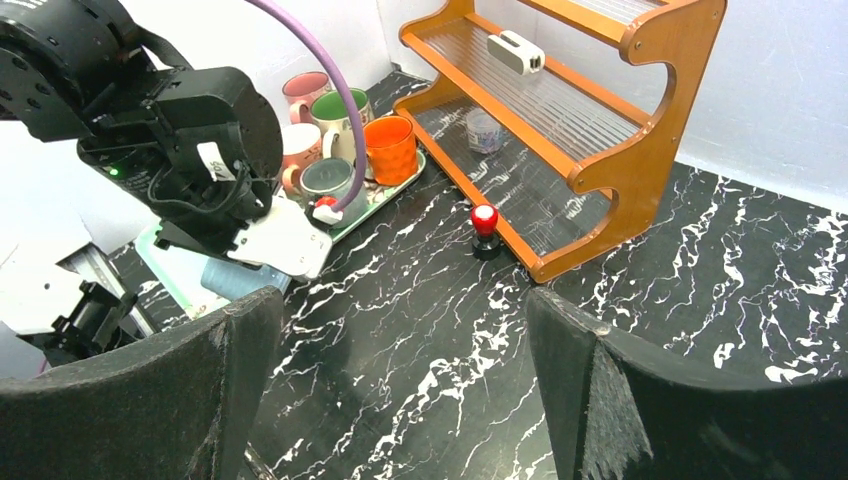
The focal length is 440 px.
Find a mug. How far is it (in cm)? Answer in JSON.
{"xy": [307, 85], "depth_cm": 77.1}
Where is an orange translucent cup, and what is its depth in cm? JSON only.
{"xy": [390, 139], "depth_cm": 72.1}
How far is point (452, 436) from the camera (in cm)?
45.6
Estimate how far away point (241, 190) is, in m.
0.299
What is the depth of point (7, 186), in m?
0.636
